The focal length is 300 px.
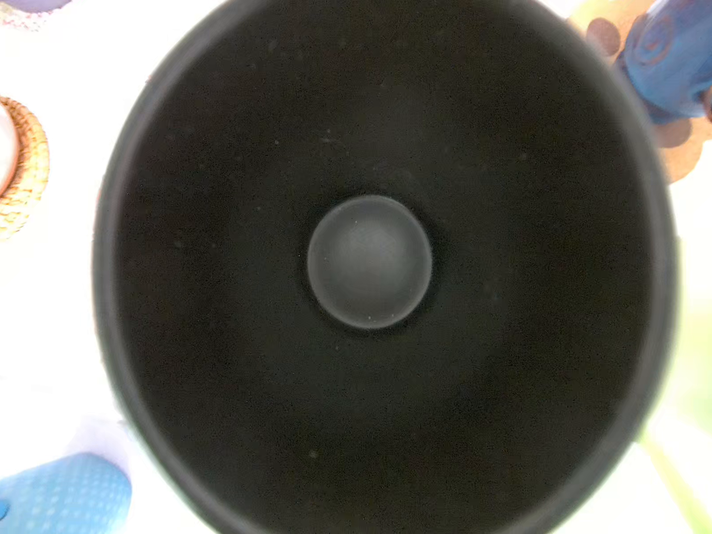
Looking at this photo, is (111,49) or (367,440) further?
(111,49)

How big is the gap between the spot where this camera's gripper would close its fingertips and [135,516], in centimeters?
17.5

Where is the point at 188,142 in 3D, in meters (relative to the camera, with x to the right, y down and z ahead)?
(-0.036, -0.026, 0.064)

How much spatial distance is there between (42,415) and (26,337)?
0.047 meters

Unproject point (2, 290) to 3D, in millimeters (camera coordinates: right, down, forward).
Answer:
(-232, 14, 195)

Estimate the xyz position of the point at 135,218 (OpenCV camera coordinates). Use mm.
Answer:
(-44, -9, 59)

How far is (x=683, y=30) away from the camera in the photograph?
131 millimetres

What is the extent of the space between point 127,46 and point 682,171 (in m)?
0.368

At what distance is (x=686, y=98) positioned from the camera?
144mm

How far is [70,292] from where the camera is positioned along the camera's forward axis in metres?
0.191

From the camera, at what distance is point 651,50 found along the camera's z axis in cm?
14.7

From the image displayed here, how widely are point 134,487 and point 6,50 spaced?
11.69 inches

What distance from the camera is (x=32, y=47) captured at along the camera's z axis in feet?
0.677

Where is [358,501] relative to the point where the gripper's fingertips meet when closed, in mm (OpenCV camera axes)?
(2, -2, -34)

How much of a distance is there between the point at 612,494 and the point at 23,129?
0.422 m

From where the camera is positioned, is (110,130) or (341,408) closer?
(341,408)

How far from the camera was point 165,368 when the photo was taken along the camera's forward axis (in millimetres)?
61

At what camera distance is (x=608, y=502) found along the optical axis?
6.70 inches

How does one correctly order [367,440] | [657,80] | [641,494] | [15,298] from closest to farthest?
[367,440] < [657,80] < [641,494] < [15,298]

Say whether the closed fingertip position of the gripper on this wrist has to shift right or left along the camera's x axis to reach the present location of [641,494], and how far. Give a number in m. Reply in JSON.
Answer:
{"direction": "right", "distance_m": 0.157}

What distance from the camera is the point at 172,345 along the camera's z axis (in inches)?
2.57

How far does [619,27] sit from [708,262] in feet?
0.474

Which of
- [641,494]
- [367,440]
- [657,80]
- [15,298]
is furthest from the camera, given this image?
[15,298]

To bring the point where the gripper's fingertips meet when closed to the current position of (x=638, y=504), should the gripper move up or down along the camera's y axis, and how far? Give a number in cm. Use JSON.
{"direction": "down", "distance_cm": 7.4}

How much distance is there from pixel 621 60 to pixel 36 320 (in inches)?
15.22

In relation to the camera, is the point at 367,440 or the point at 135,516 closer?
the point at 367,440

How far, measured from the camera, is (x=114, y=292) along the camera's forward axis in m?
0.056
